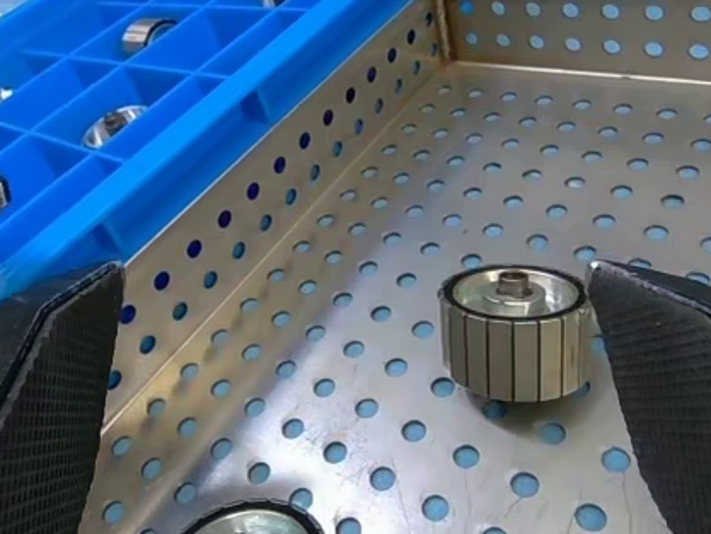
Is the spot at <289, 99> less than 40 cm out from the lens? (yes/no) Yes
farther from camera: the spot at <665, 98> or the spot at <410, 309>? The spot at <665, 98>
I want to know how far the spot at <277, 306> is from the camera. 21.8 cm
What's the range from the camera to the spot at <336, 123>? 25.0 cm
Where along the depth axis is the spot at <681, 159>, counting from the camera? 21.9 cm
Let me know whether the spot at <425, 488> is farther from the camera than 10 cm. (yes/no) Yes
